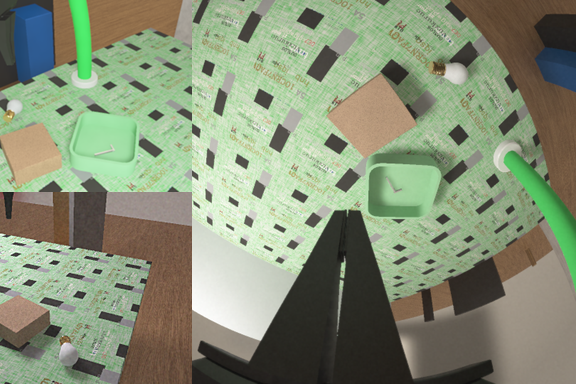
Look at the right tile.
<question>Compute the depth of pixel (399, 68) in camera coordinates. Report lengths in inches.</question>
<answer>11.1 inches</answer>
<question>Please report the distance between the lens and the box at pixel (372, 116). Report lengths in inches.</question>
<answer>11.5 inches</answer>
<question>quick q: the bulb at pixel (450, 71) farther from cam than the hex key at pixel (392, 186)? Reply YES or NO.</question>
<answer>NO</answer>
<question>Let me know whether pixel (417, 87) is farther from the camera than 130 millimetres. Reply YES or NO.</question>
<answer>YES</answer>
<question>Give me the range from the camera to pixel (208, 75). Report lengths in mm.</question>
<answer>208 millimetres</answer>
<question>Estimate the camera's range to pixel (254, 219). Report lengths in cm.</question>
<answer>51.9 centimetres</answer>
